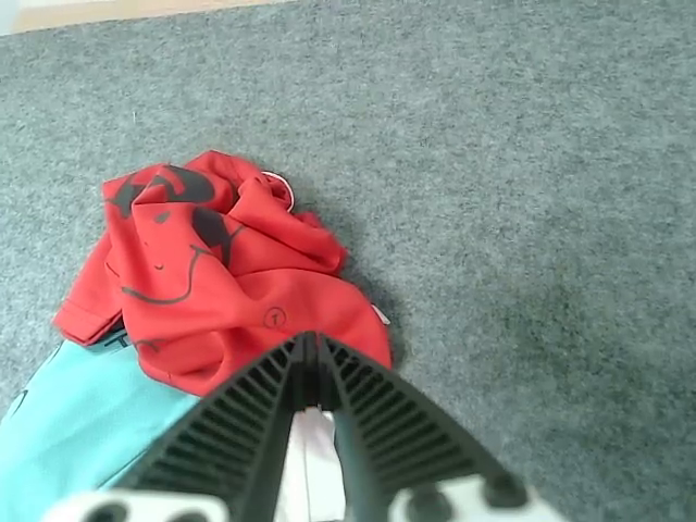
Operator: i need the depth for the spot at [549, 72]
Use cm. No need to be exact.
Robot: 35
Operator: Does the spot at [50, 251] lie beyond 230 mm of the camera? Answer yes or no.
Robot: Yes.
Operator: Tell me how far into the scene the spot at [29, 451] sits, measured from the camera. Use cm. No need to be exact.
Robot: 23
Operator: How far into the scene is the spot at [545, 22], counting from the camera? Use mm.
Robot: 367
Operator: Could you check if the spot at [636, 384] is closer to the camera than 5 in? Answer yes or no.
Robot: No.
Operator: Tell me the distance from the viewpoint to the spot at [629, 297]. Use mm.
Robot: 283
